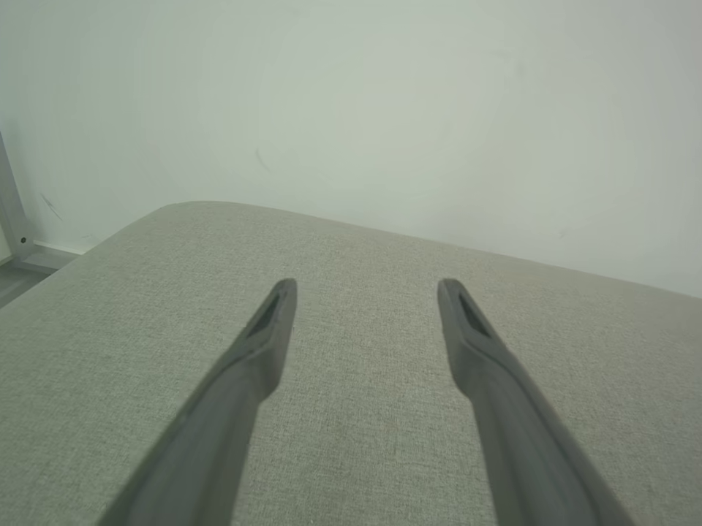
Q: Taking depth into account, what's the distance between the spot at pixel <140, 251> and the spot at pixel <278, 425>?
A: 9.9 in
Q: Camera distance of the spot at pixel <411, 217>?
A: 25.6 in
Q: What's the depth to the spot at pixel <278, 425>?
A: 8.8 in
Q: which is nearer, the spot at pixel <163, 310> or the spot at pixel <55, 204>
A: The spot at pixel <163, 310>
Q: What's the distance to the spot at pixel <140, 251> from the camera position?
A: 14.5 in
Q: If I'm looking through this camera, how far away is the spot at pixel <76, 273>?
A: 13.1 in
Q: please estimate depth for the spot at pixel <587, 407>
A: 10.2 in
